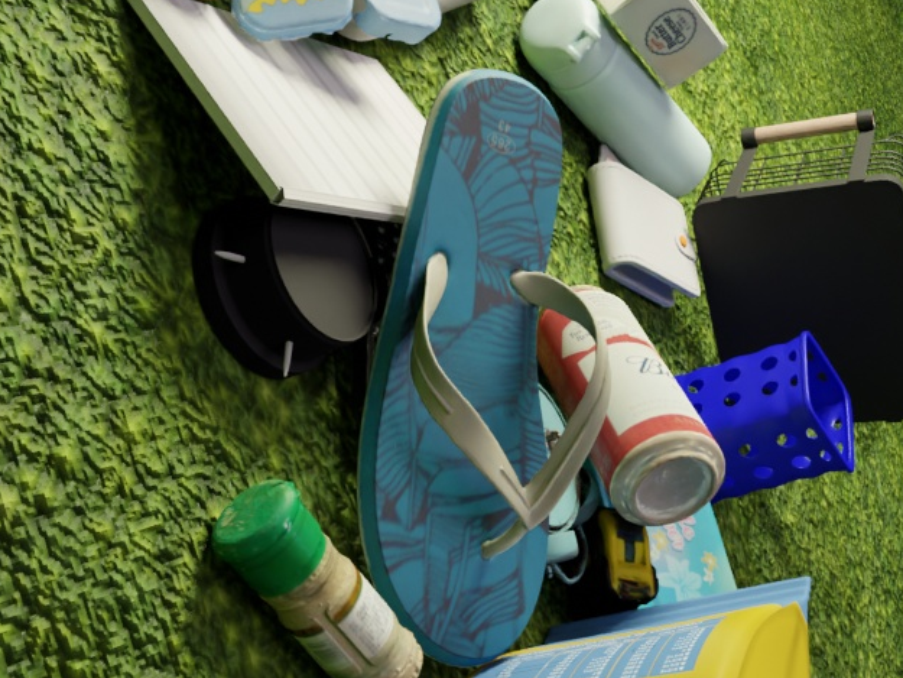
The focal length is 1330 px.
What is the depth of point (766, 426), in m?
0.947
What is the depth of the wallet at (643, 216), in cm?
103.9
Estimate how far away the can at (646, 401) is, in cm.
79.3
